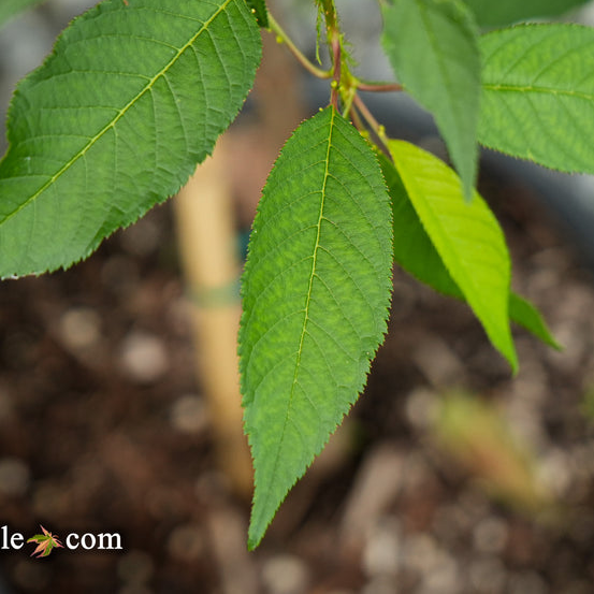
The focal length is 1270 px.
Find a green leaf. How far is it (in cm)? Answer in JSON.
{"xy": [310, 301], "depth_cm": 27.4}
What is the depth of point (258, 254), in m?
0.274
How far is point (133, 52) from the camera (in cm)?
26.9
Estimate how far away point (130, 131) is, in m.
0.268
